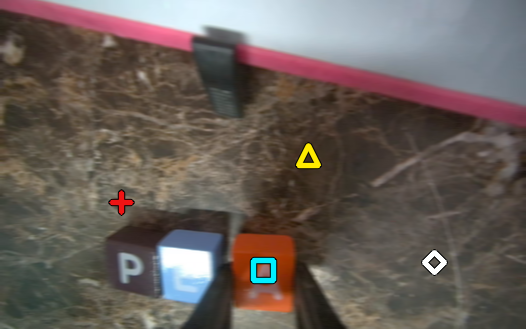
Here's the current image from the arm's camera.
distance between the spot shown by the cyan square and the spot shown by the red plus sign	9.0 cm
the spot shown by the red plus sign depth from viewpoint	10.8 cm
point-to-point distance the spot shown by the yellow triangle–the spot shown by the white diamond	8.0 cm
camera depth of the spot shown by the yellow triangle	8.8 cm
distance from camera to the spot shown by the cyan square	8.4 cm
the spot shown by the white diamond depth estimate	9.1 cm
